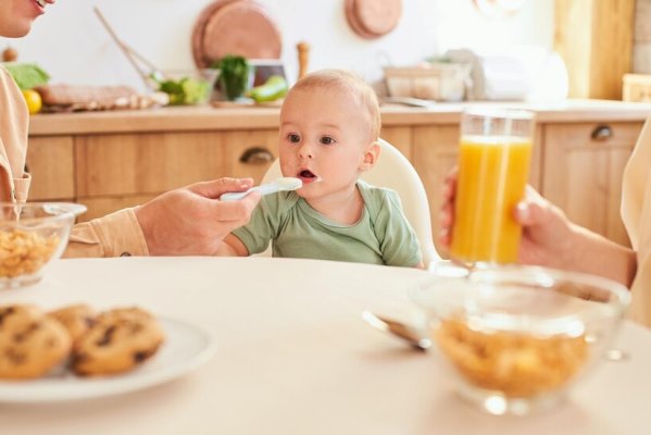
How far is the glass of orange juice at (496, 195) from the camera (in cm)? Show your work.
Edge pixels: (499, 109), (484, 261)
Real size ≈ 17.7 cm
Size in pixels = √((499 − 484)² + (261 − 109)²) = 153 px
Focal length ≈ 930 px
Distance from the camera = focal length × real size ÷ size in pixels = 930 × 17.7 ÷ 153 = 107.6 cm
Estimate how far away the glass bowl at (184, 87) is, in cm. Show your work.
Edge pixels: (151, 78), (218, 75)
Real size ≈ 23.8 cm
Size in pixels = √((218 − 151)² + (78 − 75)²) = 67 px
Distance from the camera = focal length × real size ÷ size in pixels = 930 × 23.8 ÷ 67 = 330.4 cm
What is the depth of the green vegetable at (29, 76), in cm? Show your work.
Edge pixels: (3, 65), (49, 79)
Real size ≈ 14.8 cm
Size in pixels = √((49 − 3)² + (79 − 65)²) = 48 px
Distance from the camera = focal length × real size ÷ size in pixels = 930 × 14.8 ÷ 48 = 286.8 cm
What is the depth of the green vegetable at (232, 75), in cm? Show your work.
Edge pixels: (232, 54), (232, 101)
Real size ≈ 16.6 cm
Size in pixels = 101 − 54 = 47 px
Distance from the camera = focal length × real size ÷ size in pixels = 930 × 16.6 ÷ 47 = 328.5 cm
